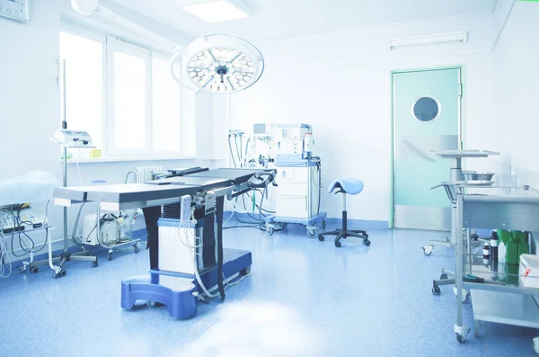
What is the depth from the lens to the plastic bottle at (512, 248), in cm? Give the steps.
Opposite edges: (512, 232), (512, 265)
Actual size across the view ≈ 21.1 cm
Size in the image = 265 − 232 = 33 px
Focal length ≈ 400 px
Depth = focal length × actual size / size in the image = 400 × 21.1 / 33 = 255.8 cm
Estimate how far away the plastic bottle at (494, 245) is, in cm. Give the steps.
Opposite edges: (494, 229), (494, 261)
Actual size across the view ≈ 20.5 cm
Size in the image = 261 − 229 = 32 px
Depth = focal length × actual size / size in the image = 400 × 20.5 / 32 = 256.2 cm
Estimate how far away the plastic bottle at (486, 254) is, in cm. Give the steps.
Opposite edges: (486, 242), (486, 265)
Actual size across the view ≈ 15.1 cm
Size in the image = 265 − 242 = 23 px
Depth = focal length × actual size / size in the image = 400 × 15.1 / 23 = 262.6 cm
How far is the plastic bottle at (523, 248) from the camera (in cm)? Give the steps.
Opposite edges: (518, 233), (518, 262)
Actual size across the view ≈ 18.2 cm
Size in the image = 262 − 233 = 29 px
Depth = focal length × actual size / size in the image = 400 × 18.2 / 29 = 251.0 cm
